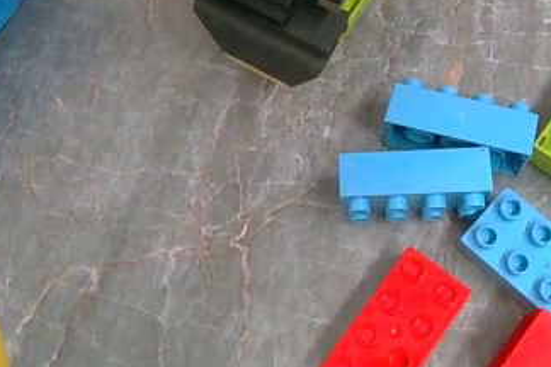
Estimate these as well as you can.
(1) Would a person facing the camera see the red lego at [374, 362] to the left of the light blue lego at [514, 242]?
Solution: no
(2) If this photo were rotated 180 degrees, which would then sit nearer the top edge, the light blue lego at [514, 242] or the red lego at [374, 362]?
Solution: the red lego
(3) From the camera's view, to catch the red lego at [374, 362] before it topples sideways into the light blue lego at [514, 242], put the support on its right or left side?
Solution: right
